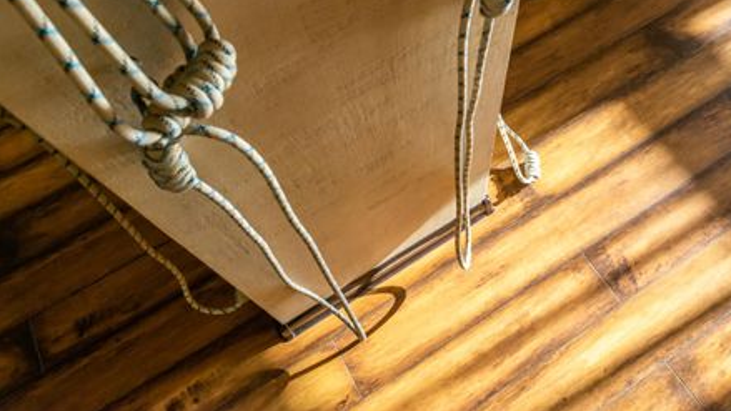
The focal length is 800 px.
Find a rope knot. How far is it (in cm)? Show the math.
Location: (202, 105)
Endpoints: (157, 185), (220, 40)
Apparent size = √((220 − 157)² + (185 − 40)²) = 158 px
Actual size ≈ 12.7 cm
Distance = focal length × actual size ÷ apparent size = 800 × 12.7 ÷ 158 = 64.3 cm
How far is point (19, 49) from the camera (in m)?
0.60
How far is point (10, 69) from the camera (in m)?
0.61
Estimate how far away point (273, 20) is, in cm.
70.8
